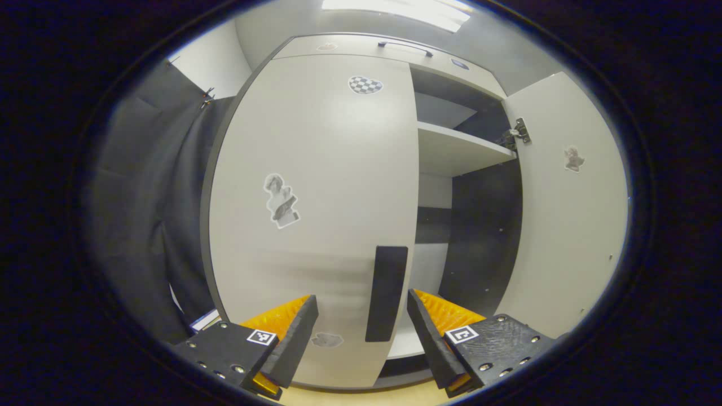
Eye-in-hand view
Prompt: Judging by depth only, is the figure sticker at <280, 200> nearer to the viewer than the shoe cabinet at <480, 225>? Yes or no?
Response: Yes.

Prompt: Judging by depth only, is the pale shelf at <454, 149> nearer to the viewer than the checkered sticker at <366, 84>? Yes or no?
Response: No.

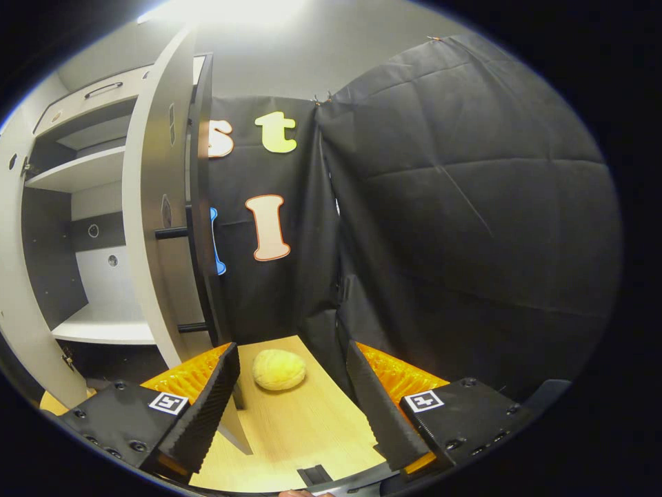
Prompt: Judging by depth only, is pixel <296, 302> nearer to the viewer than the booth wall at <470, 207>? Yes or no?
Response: No.

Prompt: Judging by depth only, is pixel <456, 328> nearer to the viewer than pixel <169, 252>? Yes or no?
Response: No.

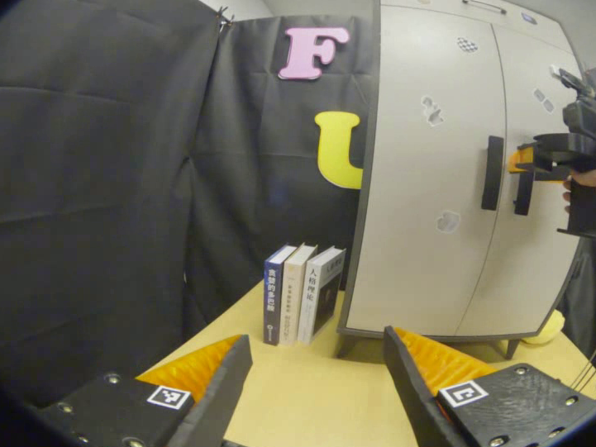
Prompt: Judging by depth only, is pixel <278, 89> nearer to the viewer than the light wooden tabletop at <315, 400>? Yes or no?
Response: No.

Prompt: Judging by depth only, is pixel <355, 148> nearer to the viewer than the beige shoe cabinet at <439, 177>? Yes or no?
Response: No.

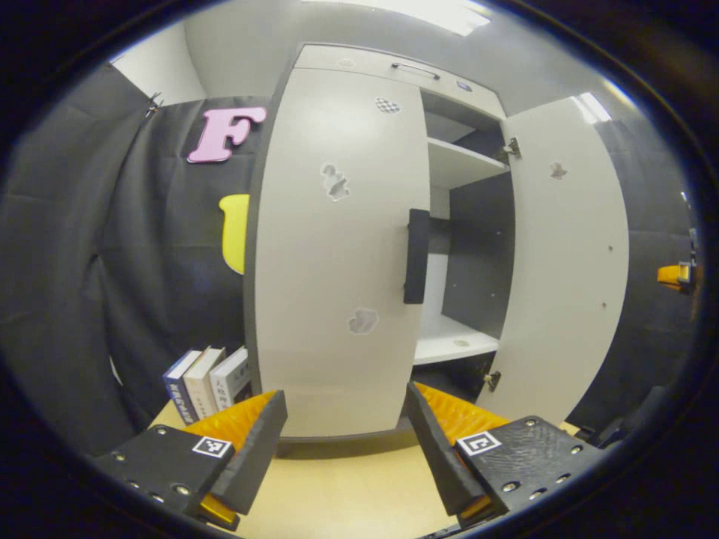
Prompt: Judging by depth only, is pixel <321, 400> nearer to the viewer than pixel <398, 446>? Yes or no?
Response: Yes.

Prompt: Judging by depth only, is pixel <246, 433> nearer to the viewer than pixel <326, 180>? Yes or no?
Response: Yes.

